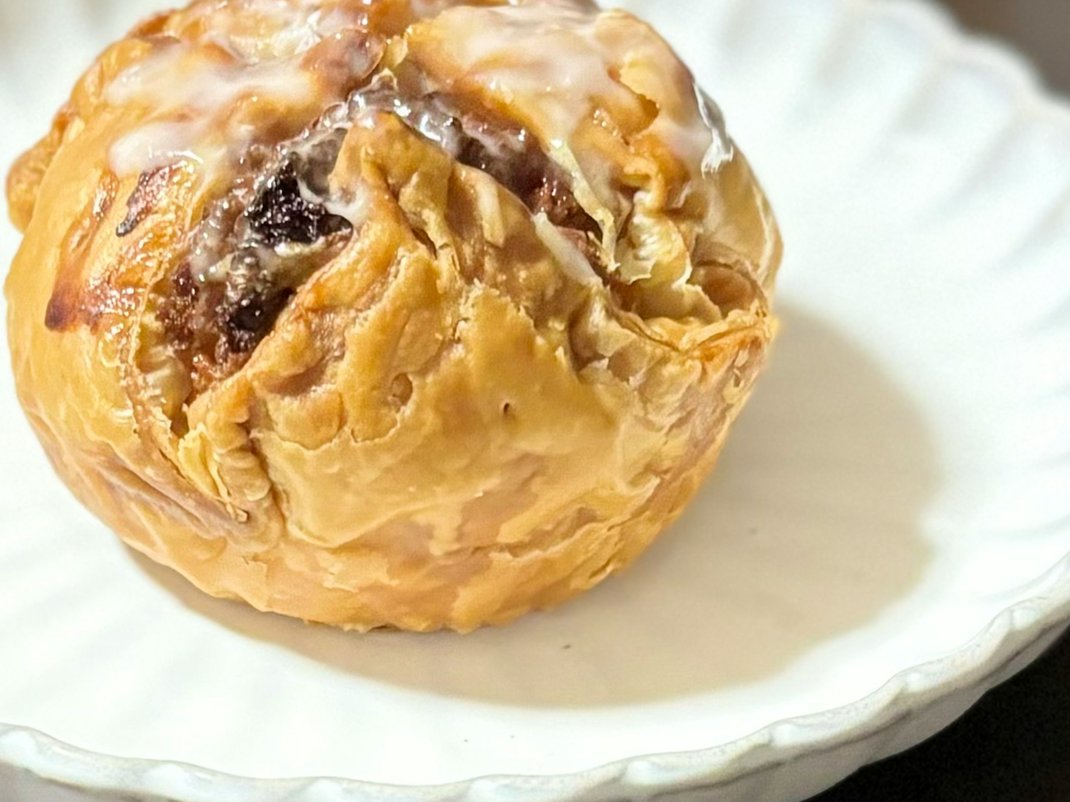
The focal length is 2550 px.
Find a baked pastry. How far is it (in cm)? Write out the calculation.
Location: (389, 292)
Opposite edges: (7, 292), (765, 292)
Size in the image = 765 − 7 = 758 px
Actual size ≈ 8.2 cm
Distance = focal length × actual size ÷ size in the image = 2550 × 8.2 ÷ 758 = 27.6 cm
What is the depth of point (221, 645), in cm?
28.3
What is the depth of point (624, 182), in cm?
27.7
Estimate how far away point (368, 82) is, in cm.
28.2
